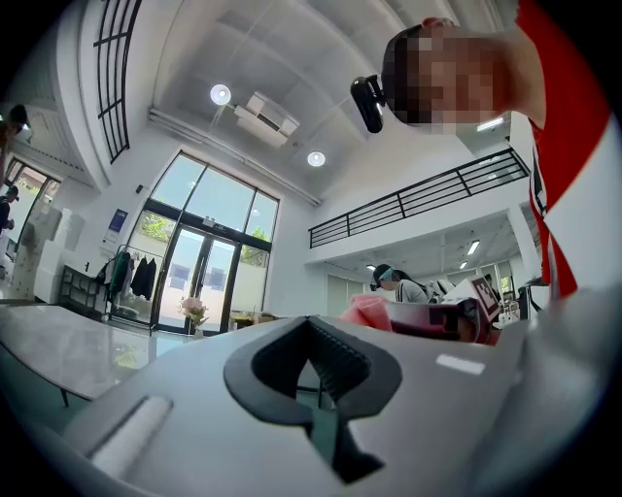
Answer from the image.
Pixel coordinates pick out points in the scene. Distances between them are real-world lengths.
A straight line from the spot at pixel (248, 285) to the spot at pixel (384, 135) would be 6.35 meters long.
Of the spot at pixel (384, 135) and the spot at pixel (303, 170), the more distant from the viewpoint is the spot at pixel (303, 170).
Relative to the camera, the spot at pixel (430, 199) sits at a depth of 2.71 meters.
Looking at the spot at pixel (248, 285) and the spot at pixel (368, 257), what sits nearer the lens is the spot at pixel (248, 285).
